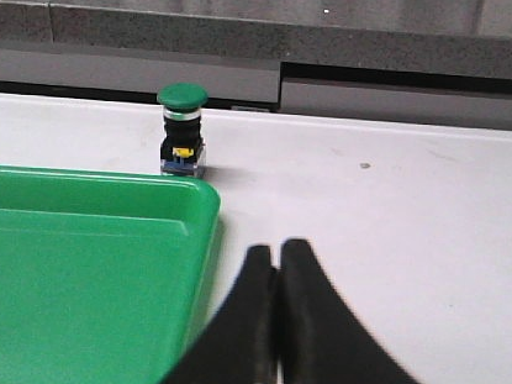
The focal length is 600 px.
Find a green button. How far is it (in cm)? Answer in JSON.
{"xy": [177, 96], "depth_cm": 45.6}
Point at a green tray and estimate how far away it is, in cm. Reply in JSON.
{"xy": [46, 290], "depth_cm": 37.5}
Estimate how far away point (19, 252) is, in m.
0.405
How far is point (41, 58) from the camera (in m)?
0.614
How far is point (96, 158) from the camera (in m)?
0.518
